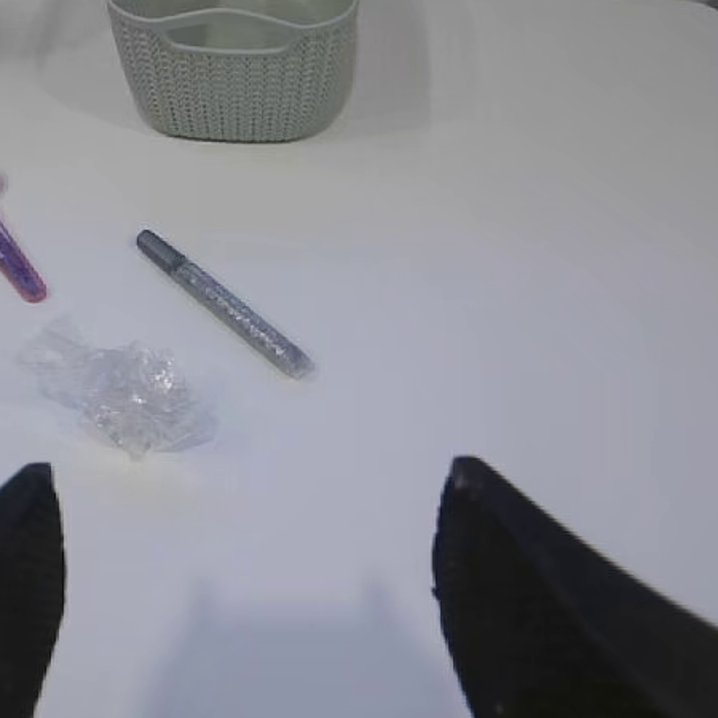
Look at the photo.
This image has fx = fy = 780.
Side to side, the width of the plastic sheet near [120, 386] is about 5.1 cm.
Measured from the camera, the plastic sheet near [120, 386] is 40.0 cm away.
